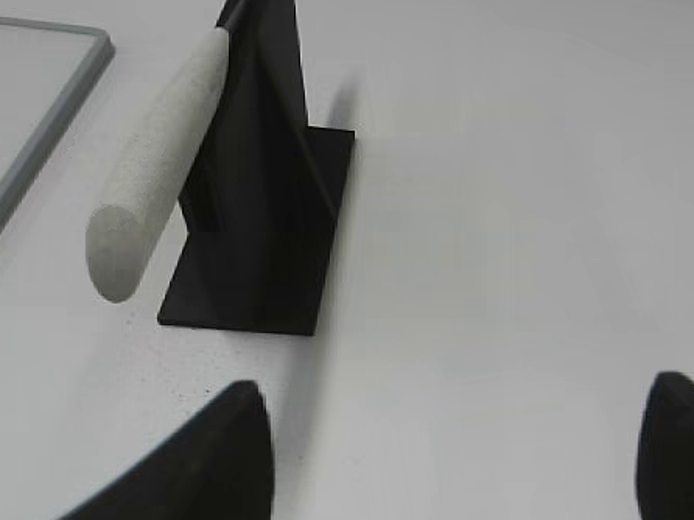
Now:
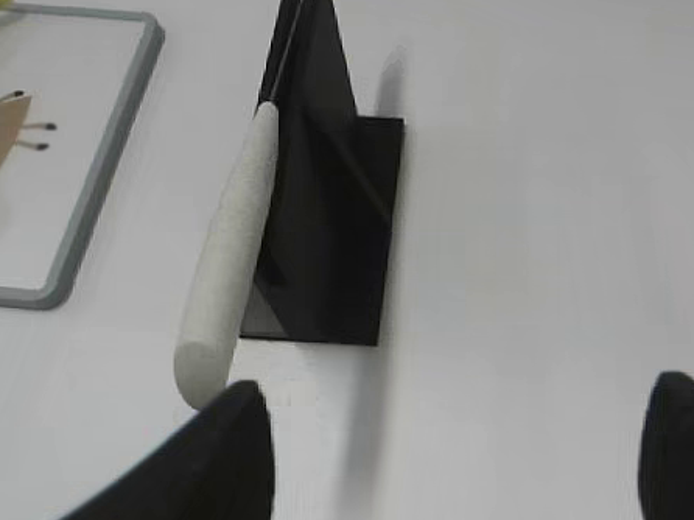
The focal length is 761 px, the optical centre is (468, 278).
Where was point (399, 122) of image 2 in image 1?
[350, 133]
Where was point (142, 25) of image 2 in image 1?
[93, 39]
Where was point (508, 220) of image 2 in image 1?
[459, 225]
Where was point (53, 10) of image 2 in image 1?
[2, 22]
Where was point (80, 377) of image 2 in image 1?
out of view
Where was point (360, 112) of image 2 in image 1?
[310, 120]
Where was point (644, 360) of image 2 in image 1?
[603, 358]
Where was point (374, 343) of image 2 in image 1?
[310, 333]
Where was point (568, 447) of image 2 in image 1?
[523, 441]
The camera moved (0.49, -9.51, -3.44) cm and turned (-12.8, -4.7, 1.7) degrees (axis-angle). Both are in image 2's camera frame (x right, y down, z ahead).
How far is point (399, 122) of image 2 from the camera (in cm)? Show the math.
Same point in image 1: (350, 133)
Lens distortion: small
Without the rotation = (350, 133) rotated by (12.8, 4.7, -1.7) degrees = (400, -49)
Parallax in y = -49 - 122 = -171 px
Pixels from centre = -49 - 278 = -327 px
Depth = (focal length * move down - pixels from centre * move ahead) / parallax = (761 * (-9.51) - (-327) * (-3.44)) / (-171) = (-7237.11 - 1124.88) / (-171) = -8361.99 / (-171) = 48.9 cm
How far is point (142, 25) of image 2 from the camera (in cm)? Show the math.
Same point in image 1: (93, 39)
Lens distortion: small
Without the rotation = (93, 39) rotated by (12.8, 4.7, -1.7) degrees = (125, -140)
Parallax in y = -140 - 25 = -165 px
Pixels from centre = -140 - 278 = -418 px
Depth = (focal length * move down - pixels from centre * move ahead) / parallax = (761 * (-9.51) - (-418) * (-3.44)) / (-165) = (-7237.11 - 1437.92) / (-165) = -8675.03 / (-165) = 52.6 cm
